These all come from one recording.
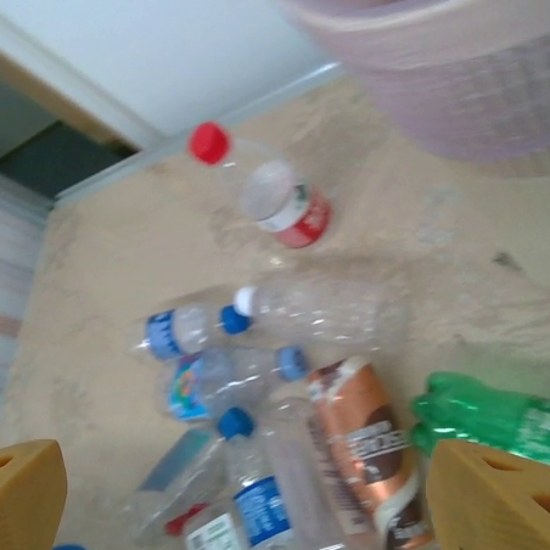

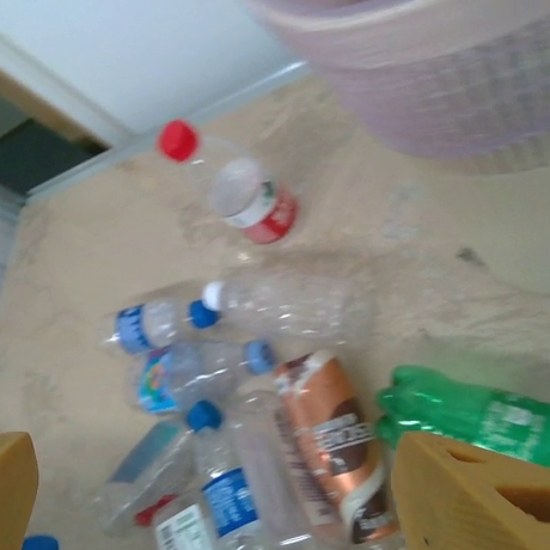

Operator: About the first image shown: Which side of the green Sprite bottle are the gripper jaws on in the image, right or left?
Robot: left
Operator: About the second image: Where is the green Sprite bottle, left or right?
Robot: right
